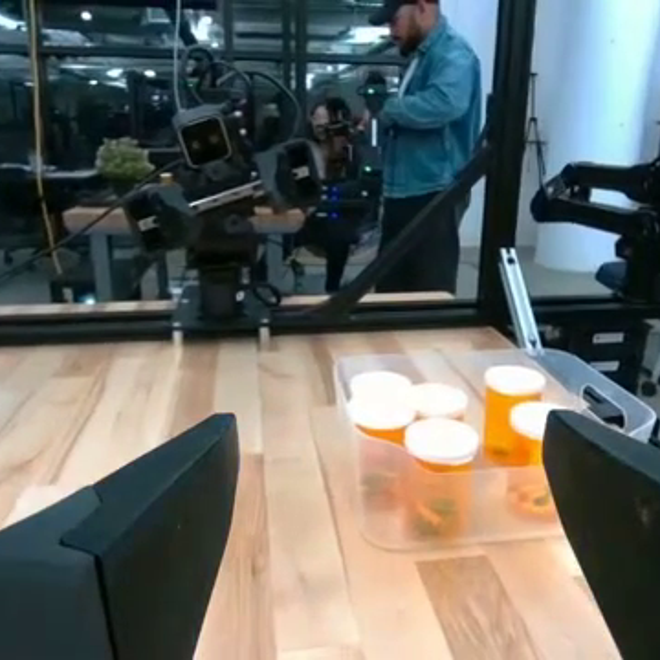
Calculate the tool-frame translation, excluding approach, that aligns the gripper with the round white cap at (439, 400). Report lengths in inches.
right: 2.2, down: 5.2
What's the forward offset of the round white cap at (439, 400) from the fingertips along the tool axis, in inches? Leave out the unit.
11.3
